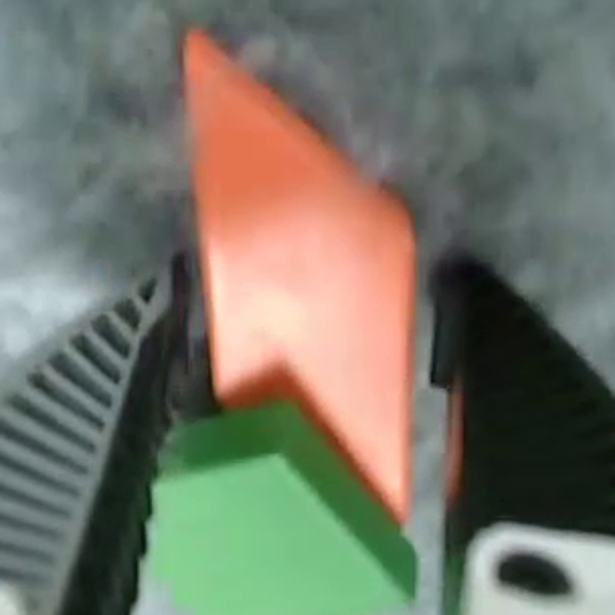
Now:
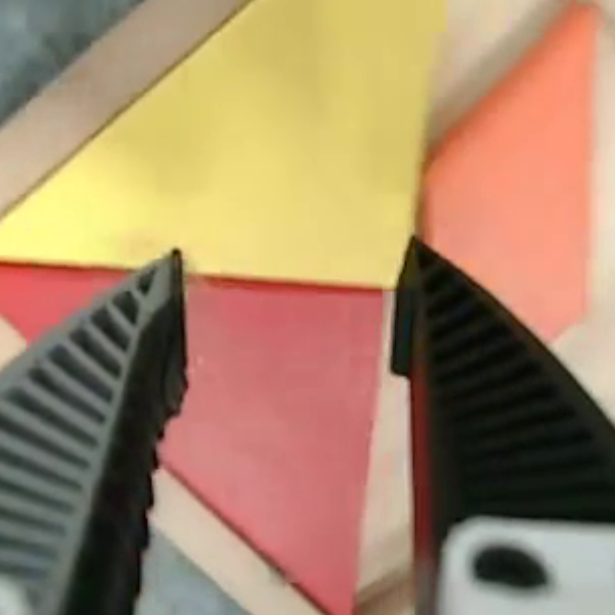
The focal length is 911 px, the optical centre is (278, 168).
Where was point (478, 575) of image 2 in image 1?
on the gripper
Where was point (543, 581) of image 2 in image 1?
on the gripper
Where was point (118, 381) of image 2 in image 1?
on the gripper
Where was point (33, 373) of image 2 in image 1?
on the gripper
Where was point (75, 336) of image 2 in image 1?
on the gripper
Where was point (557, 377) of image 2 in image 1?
on the gripper
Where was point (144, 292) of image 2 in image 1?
on the gripper
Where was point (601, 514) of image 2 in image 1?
on the gripper
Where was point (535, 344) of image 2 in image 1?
on the gripper
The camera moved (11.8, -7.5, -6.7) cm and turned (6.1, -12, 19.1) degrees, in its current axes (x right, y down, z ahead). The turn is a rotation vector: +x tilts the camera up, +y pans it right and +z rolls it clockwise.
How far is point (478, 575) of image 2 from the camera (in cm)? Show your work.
In image 1: it moves with the camera, so can't triangulate
Estimated depth ≈ 7.5 cm
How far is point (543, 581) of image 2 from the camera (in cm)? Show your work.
In image 1: it moves with the camera, so can't triangulate
Estimated depth ≈ 7.4 cm
